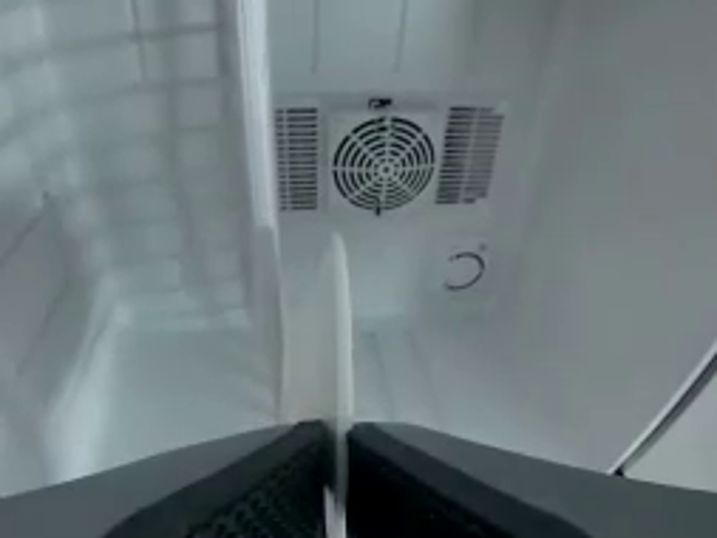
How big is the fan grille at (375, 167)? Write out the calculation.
True size ~ 8.1 cm
Edge pixels: (338, 189), (429, 137)
Apparent size = sqrt((429 - 338)**2 + (189 - 137)**2) = 105 px
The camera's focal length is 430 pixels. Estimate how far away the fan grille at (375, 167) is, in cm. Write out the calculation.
Depth = focal length * true size / apparent size = 430 * 8.1 / 105 = 33.2 cm
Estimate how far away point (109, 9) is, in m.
0.247
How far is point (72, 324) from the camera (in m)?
0.304
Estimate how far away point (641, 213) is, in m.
0.224
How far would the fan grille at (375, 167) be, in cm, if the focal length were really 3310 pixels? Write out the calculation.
Depth = focal length * true size / apparent size = 3310 * 8.1 / 105 = 255.3 cm
